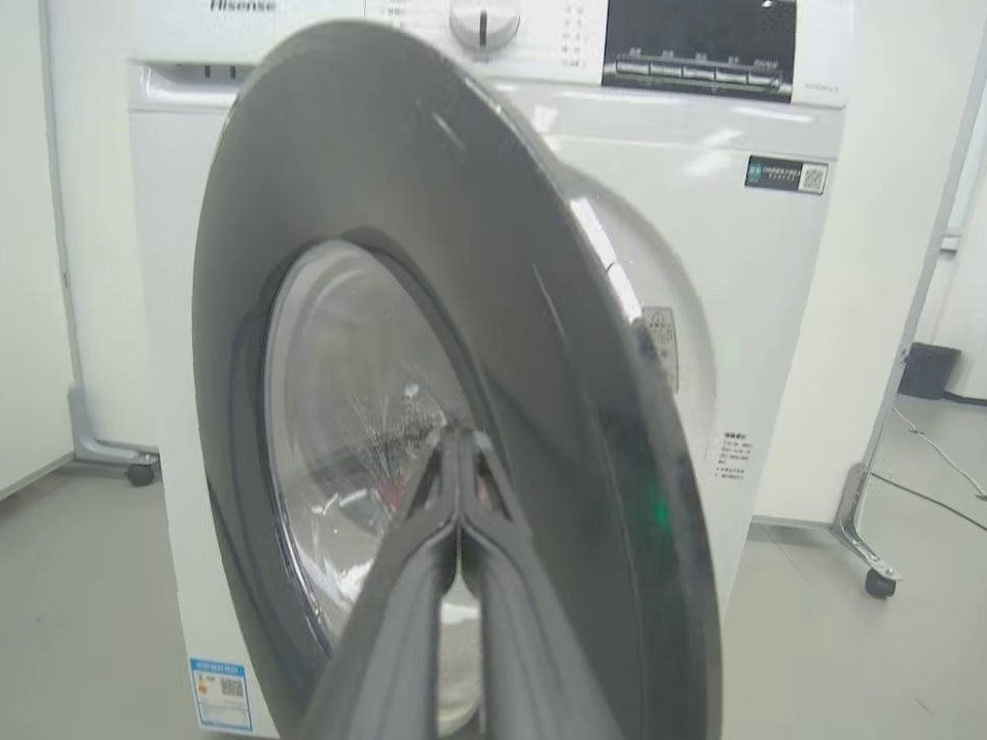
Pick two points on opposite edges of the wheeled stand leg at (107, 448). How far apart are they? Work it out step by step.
Real span ≈ 23.5 cm
Edge pixels: (69, 415), (148, 484)
Span in the image = √((148 - 69)² + (484 - 415)²) = 105 px
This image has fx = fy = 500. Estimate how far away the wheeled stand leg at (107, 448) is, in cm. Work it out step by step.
Distance from the camera = focal length · real span / span in the image = 500 · 23.5 / 105 = 111.9 cm
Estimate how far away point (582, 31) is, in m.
0.374
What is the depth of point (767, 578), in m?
1.027
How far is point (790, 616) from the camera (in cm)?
91.9
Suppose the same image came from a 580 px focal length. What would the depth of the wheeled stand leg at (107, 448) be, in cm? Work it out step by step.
Distance from the camera = focal length · real span / span in the image = 580 · 23.5 / 105 = 129.8 cm
